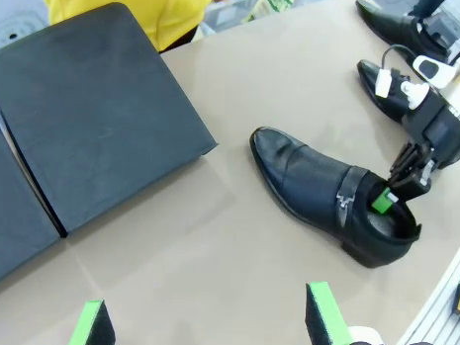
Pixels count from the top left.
- I'm trying to figure out the layout here. Is the stand @ 91,105 on the left or the right of the shoe @ 330,194 in the photo?
= left
- Compared with the shoe @ 330,194, is the stand @ 91,105 down or up in the picture?
= up
- Is the shoe @ 330,194 too wide relative to a 14 cm gripper opening? (Y/N)
= N.
